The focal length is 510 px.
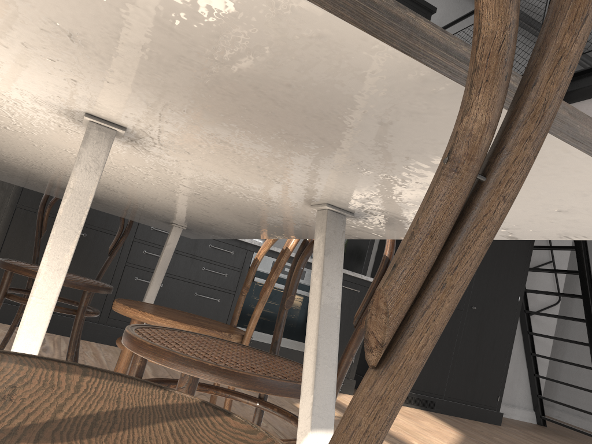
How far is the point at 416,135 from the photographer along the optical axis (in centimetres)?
44

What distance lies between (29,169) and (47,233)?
195cm

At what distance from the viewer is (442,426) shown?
3815 millimetres

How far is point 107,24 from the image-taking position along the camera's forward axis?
393 mm

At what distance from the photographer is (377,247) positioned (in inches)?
196

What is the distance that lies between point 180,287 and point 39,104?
2.97m

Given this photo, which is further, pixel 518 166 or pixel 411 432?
pixel 411 432

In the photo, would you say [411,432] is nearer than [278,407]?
No

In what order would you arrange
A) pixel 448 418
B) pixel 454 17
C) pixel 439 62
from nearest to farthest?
1. pixel 439 62
2. pixel 448 418
3. pixel 454 17

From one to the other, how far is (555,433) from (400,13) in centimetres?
616

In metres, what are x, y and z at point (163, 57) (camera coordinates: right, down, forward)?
(-0.11, -0.14, 0.43)

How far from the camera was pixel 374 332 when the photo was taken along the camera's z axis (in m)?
0.27

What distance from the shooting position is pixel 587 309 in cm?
497

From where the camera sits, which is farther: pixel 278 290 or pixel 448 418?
pixel 448 418

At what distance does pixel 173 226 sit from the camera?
76.7 inches

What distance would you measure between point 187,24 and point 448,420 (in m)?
4.41

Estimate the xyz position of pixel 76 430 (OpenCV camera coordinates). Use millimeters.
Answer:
(-166, 154, 388)

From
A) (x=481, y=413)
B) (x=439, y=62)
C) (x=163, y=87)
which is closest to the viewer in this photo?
(x=439, y=62)

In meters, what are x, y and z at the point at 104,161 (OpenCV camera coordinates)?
(-0.26, -0.09, 0.70)

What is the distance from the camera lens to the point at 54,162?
1.20 metres

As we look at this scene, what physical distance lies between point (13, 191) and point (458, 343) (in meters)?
3.74

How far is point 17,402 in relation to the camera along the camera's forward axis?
1.36 ft

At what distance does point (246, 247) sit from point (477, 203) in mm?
3547
